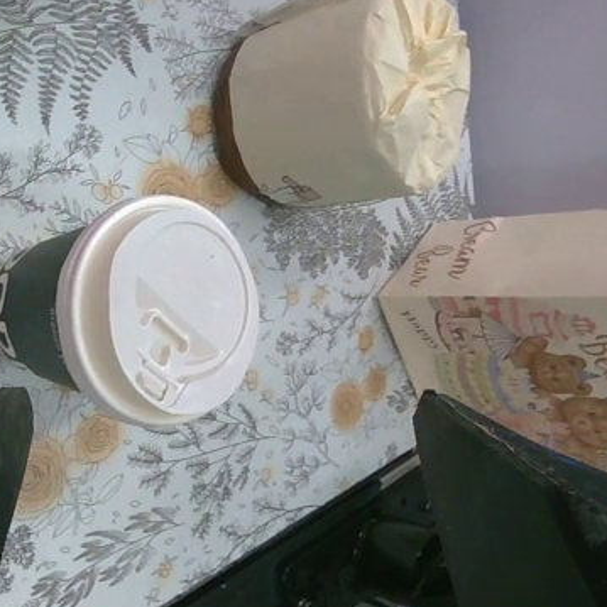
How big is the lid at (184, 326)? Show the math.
Actual size ≈ 7.7 cm
Endpoints: (177, 209), (190, 415)
Apparent size = √((190 − 177)² + (415 − 209)²) = 206 px
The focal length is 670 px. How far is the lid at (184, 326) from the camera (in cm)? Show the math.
Depth = focal length × actual size ÷ apparent size = 670 × 7.7 ÷ 206 = 25.0 cm
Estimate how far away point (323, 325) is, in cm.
49.1
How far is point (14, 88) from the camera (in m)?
0.324
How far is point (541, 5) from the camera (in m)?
0.598
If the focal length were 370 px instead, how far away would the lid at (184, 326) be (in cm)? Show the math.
Depth = focal length × actual size ÷ apparent size = 370 × 7.7 ÷ 206 = 13.8 cm
